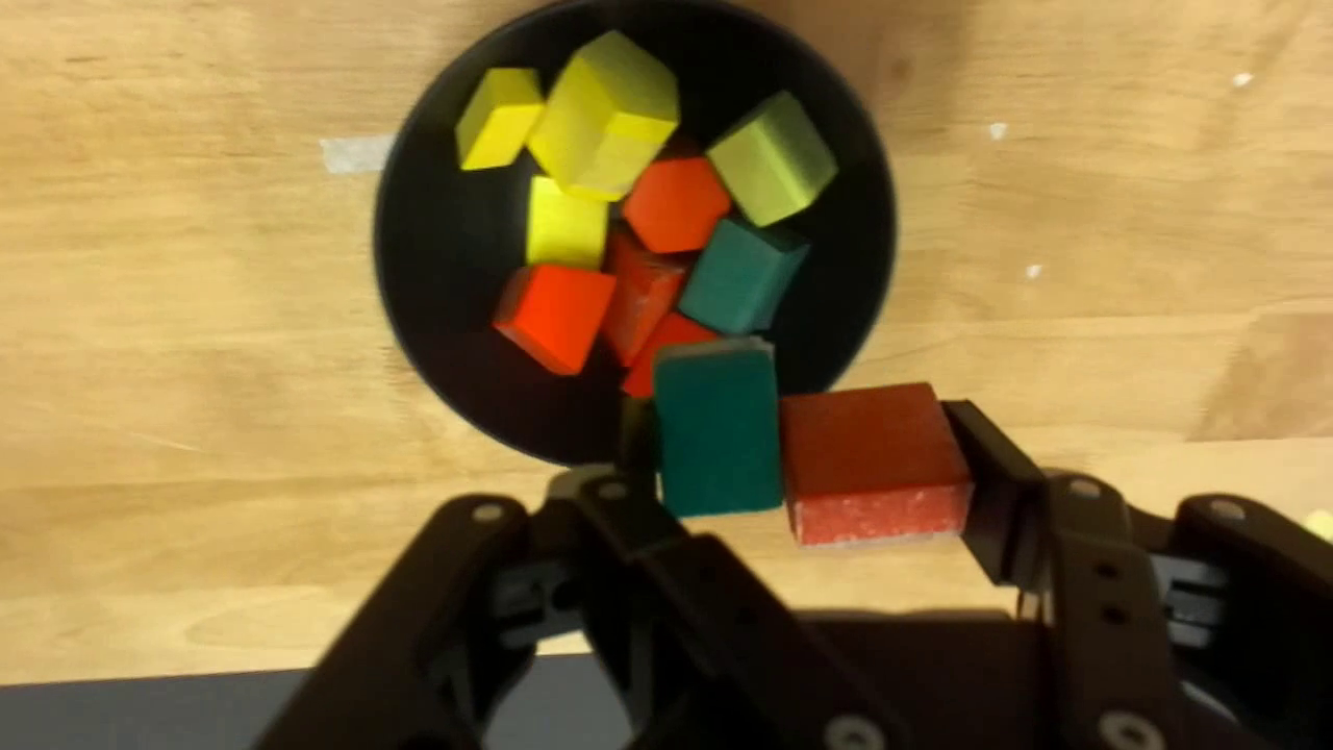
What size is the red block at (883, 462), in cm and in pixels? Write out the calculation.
Physical size ≈ 3.4 cm
Opposite edges: (784, 473), (961, 455)
Apparent size = √((961 − 784)² + (473 − 455)²) = 178 px
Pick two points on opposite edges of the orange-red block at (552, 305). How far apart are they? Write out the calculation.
Physical size ≈ 3.7 cm
Opposite edges: (532, 357), (568, 268)
Apparent size = √((568 − 532)² + (357 − 268)²) = 96 px
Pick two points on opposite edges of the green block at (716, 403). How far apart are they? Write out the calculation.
Physical size ≈ 3.5 cm
Opposite edges: (711, 342), (726, 512)
Apparent size = √((726 − 711)² + (512 − 342)²) = 171 px
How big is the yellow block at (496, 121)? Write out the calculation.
Physical size ≈ 3.8 cm
Opposite edges: (471, 169), (526, 68)
Apparent size = √((526 − 471)² + (169 − 68)²) = 115 px
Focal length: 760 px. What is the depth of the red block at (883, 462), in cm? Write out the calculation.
Distance = focal length × physical size / apparent size = 760 × 3.4 / 178 = 14.5 cm
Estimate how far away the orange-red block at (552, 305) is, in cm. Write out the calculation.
Distance = focal length × physical size / apparent size = 760 × 3.7 / 96 = 29.3 cm
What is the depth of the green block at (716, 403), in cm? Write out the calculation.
Distance = focal length × physical size / apparent size = 760 × 3.5 / 171 = 15.6 cm
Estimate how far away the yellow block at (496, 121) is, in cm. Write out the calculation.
Distance = focal length × physical size / apparent size = 760 × 3.8 / 115 = 25.1 cm
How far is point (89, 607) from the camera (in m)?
0.412
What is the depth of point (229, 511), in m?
0.382
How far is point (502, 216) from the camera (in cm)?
29.8
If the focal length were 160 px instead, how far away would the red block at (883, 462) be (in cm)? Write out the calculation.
Distance = focal length × physical size / apparent size = 160 × 3.4 / 178 = 3.1 cm
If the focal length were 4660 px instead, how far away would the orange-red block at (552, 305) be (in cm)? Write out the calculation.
Distance = focal length × physical size / apparent size = 4660 × 3.7 / 96 = 179.6 cm
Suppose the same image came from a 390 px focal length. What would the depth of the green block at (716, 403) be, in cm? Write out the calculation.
Distance = focal length × physical size / apparent size = 390 × 3.5 / 171 = 8.0 cm
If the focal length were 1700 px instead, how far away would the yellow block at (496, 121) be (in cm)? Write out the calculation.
Distance = focal length × physical size / apparent size = 1700 × 3.8 / 115 = 56.2 cm
